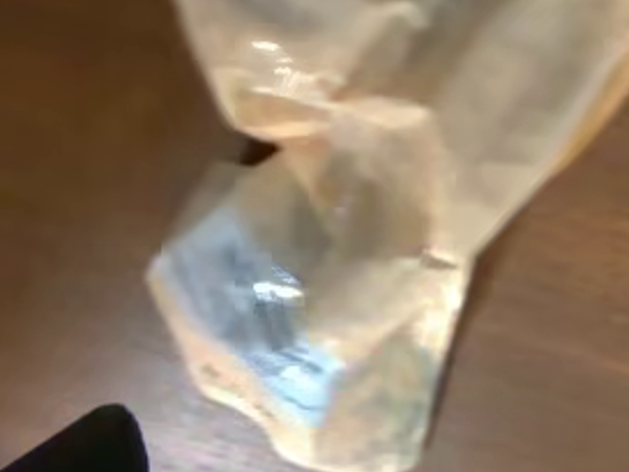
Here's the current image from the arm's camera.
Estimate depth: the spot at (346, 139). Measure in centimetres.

19.6 centimetres from the camera.

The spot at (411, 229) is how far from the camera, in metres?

Around 0.185 metres.

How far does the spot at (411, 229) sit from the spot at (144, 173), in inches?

Straight line: 4.9 inches.

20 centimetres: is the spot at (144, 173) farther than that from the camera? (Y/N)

Y

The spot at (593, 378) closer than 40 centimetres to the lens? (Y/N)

Y

